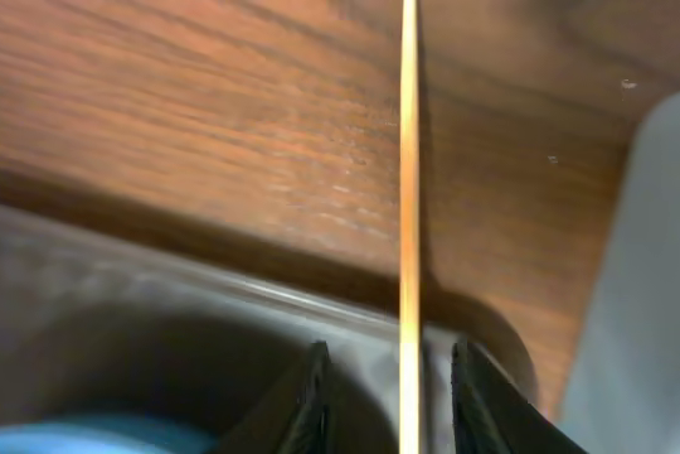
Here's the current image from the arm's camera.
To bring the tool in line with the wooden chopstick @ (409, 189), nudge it right.
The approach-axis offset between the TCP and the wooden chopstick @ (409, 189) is 8.5 cm.
